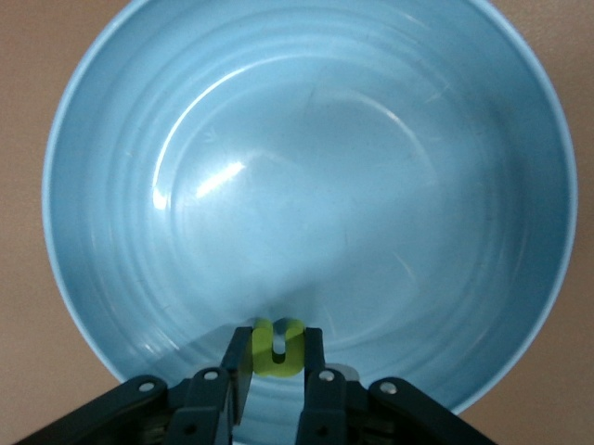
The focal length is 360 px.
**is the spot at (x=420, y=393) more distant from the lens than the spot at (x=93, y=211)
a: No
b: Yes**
a: No

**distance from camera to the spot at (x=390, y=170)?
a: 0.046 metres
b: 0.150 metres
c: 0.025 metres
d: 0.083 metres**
b: 0.150 metres

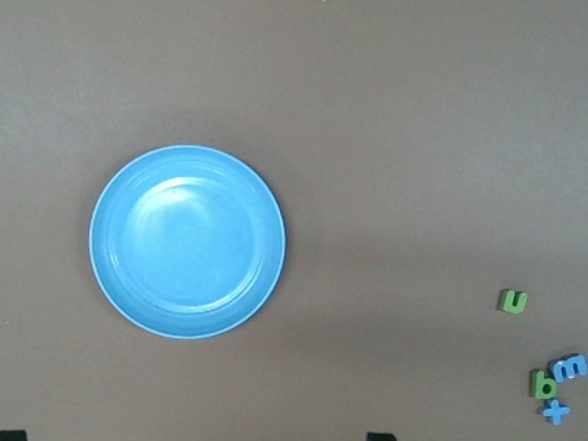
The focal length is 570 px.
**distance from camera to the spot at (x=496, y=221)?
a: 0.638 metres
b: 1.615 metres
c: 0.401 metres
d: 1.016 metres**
a: 0.638 metres

